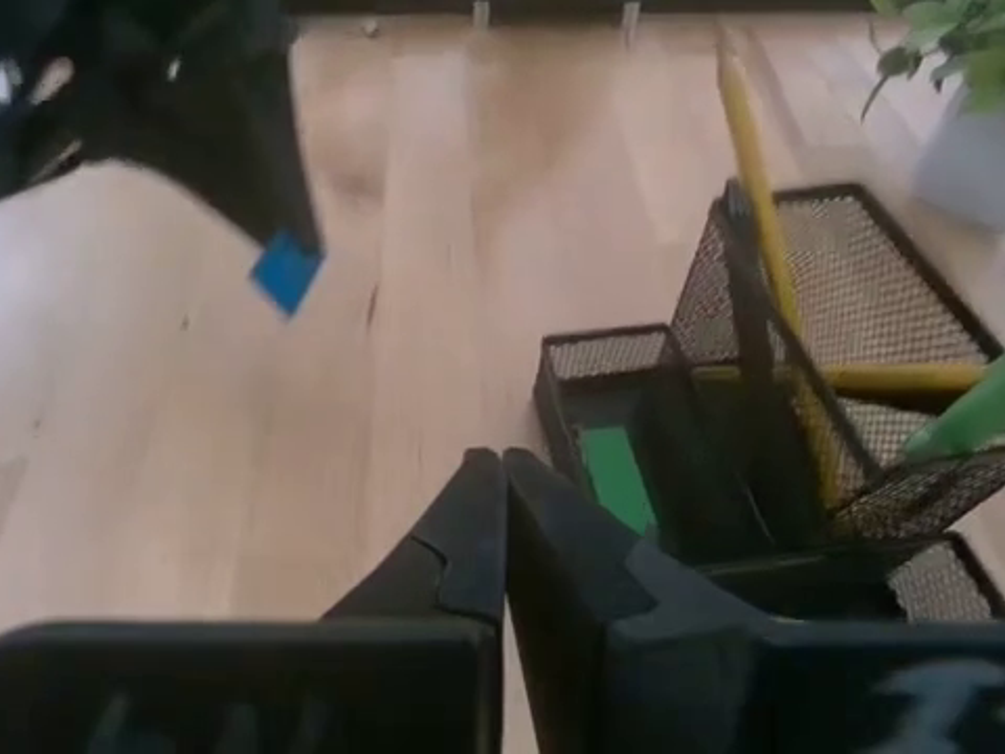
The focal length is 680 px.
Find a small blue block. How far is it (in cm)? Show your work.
Position in the image: (283, 273)
Edges: (260, 255), (307, 287)
Size in pixels = sqrt((307 - 260)^2 + (287 - 255)^2) = 57 px
Real size: about 2.0 cm
Depth = focal length * real size / size in pixels = 680 * 2.0 / 57 = 23.9 cm
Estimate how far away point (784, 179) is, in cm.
38.0
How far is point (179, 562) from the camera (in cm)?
24.8
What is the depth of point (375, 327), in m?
0.315
